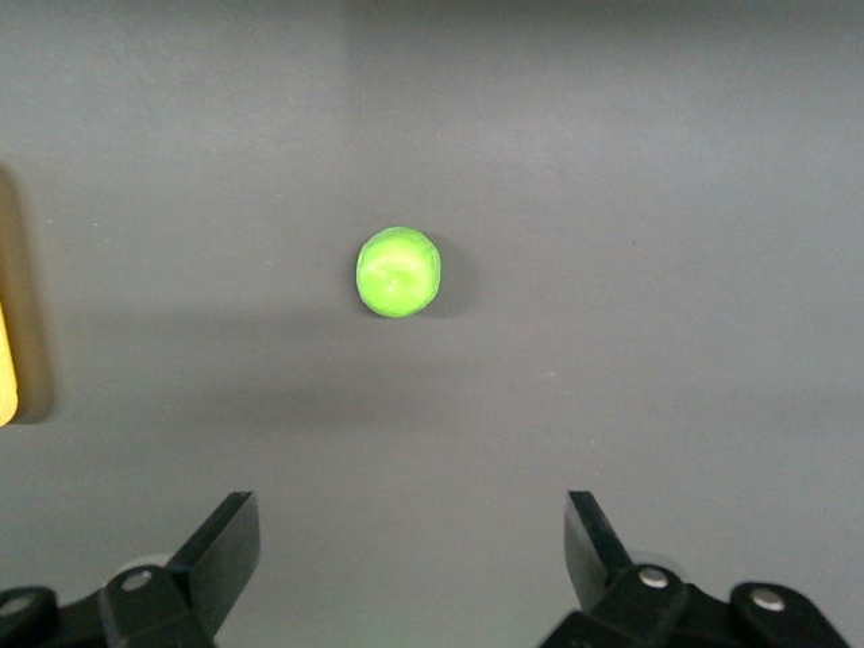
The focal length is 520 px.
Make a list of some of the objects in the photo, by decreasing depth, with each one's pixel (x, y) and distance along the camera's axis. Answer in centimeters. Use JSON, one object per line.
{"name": "yellow object", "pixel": [8, 384], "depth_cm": 50.7}
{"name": "green ball", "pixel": [398, 267], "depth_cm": 42.6}

